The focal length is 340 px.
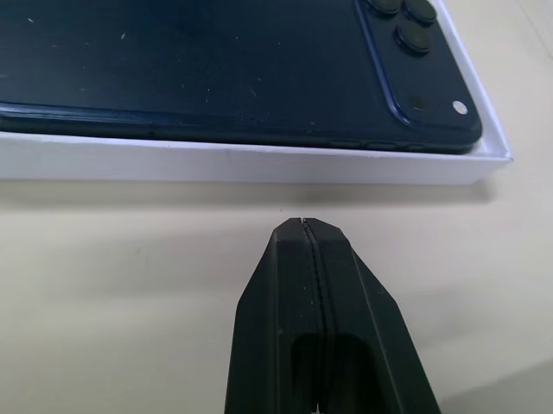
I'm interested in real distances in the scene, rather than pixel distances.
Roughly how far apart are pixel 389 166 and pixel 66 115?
10.0 cm

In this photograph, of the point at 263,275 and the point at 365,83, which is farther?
the point at 365,83

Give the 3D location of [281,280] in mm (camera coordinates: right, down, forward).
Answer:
(2, 14, 65)

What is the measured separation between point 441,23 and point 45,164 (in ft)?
0.579

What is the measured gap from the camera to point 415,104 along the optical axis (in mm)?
125

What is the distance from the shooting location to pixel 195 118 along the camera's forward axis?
0.095 m

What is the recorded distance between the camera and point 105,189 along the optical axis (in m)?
0.101

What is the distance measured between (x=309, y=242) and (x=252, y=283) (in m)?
0.015

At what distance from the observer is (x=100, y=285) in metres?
0.094

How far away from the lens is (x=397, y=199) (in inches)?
5.28

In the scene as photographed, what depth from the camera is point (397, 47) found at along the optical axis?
136mm

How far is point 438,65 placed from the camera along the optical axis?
0.460 feet

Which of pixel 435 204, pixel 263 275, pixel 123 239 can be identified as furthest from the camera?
pixel 435 204

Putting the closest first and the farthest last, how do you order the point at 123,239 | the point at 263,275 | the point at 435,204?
the point at 263,275 → the point at 123,239 → the point at 435,204

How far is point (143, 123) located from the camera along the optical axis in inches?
3.60

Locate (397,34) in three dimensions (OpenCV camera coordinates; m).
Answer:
(0.051, -0.070, 0.137)

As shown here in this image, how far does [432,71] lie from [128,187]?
12.4cm

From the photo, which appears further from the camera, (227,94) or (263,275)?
(227,94)

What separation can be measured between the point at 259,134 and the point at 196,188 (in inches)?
1.08

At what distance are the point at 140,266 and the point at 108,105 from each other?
0.045 m

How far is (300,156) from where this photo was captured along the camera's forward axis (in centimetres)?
10.5

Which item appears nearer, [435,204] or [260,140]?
[260,140]

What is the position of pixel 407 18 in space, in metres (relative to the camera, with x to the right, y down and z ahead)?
(0.058, -0.081, 0.146)
